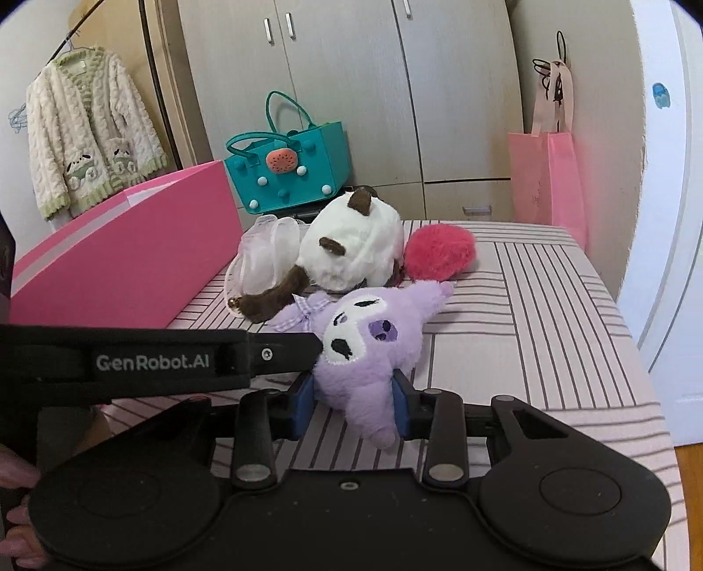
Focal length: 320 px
[INFO] range delta the spot at pixel (209, 247) minus the spot at pixel (520, 255): 0.047 metres.
[INFO] estimated depth of the spot at pixel (346, 185): 1.027 metres.
[INFO] camera depth of the spot at pixel (531, 135): 0.605 metres.
